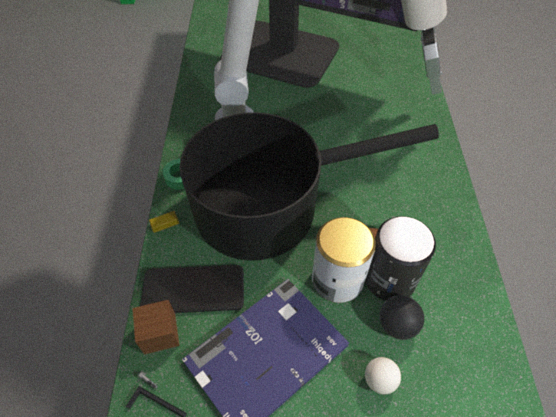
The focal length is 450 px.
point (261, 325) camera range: 0.61 meters.
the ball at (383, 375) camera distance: 0.54 meters.
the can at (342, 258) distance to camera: 0.55 meters.
